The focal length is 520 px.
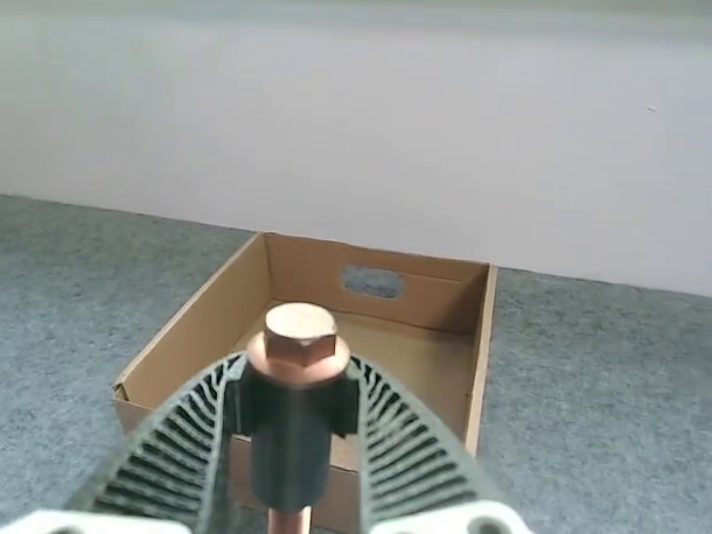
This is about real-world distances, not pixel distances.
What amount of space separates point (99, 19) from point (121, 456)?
1.674ft

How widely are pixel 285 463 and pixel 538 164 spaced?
395mm

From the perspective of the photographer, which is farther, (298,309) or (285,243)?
(285,243)

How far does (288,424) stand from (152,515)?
38mm

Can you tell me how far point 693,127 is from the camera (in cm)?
40.4

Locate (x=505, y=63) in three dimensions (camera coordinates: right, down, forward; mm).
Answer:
(118, -160, 413)

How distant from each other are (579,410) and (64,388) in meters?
0.352

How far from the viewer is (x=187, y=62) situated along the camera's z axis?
1.579 ft

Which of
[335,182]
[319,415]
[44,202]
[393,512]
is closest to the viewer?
[393,512]

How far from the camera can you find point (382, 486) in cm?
8.4

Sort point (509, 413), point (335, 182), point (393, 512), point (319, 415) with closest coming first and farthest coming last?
1. point (393, 512)
2. point (319, 415)
3. point (509, 413)
4. point (335, 182)

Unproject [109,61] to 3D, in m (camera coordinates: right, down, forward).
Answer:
(-0.234, -0.195, 0.500)

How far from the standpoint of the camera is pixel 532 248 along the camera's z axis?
489mm

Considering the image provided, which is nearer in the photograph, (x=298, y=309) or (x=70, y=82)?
(x=298, y=309)

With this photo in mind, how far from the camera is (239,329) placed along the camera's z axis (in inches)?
15.61

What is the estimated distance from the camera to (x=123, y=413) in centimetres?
27.6

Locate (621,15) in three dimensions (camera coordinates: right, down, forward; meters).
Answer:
(0.191, -0.181, 0.378)

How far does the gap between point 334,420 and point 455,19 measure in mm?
377

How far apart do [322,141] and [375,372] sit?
0.400m

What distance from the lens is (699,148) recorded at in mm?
410

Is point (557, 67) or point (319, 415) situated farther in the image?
point (557, 67)

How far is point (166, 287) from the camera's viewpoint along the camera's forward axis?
479 millimetres

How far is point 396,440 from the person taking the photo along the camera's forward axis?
93 mm
